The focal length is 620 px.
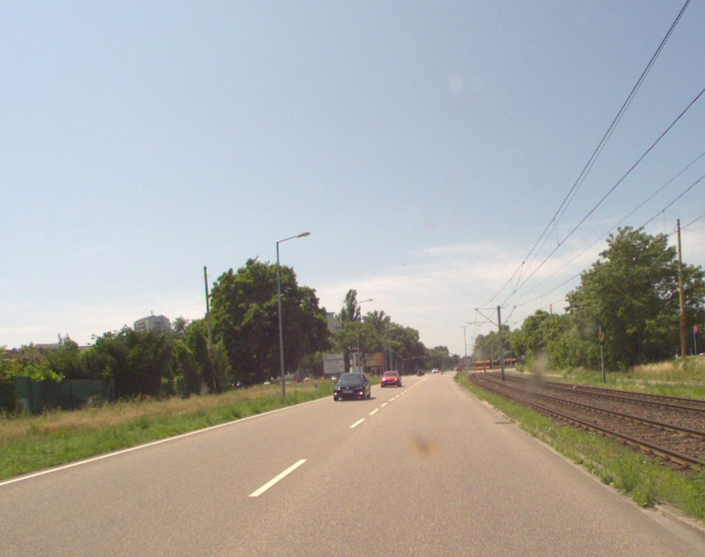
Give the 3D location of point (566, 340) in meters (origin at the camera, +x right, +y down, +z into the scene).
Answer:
(27.06, 7.73, 75.51)

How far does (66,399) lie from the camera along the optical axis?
3177 centimetres

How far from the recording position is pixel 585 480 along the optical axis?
7.73 metres

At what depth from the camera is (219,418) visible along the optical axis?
73.9 feet

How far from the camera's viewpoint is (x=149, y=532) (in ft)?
20.1

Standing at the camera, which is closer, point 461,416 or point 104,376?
point 461,416

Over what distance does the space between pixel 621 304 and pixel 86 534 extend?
51.5 metres

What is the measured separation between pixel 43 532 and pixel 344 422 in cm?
1297

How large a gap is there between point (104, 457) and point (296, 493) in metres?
6.88

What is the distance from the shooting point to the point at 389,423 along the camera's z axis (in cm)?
1777

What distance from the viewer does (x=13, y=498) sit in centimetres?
828

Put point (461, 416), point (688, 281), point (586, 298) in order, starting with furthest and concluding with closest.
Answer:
point (586, 298) → point (688, 281) → point (461, 416)

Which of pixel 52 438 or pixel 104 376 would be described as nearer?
pixel 52 438

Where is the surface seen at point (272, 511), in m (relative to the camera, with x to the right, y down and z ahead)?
(-0.86, 2.53, 6.65)

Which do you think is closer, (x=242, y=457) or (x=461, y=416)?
(x=242, y=457)

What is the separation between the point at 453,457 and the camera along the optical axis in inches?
402

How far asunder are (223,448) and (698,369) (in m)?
37.1

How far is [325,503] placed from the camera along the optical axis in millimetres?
6991

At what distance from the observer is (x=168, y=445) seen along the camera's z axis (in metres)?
14.3

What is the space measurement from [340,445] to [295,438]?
2.38 meters

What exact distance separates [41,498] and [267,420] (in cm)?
1277

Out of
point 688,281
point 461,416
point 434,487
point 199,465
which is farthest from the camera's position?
point 688,281

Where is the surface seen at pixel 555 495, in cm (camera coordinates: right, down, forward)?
(241, 254, 691)
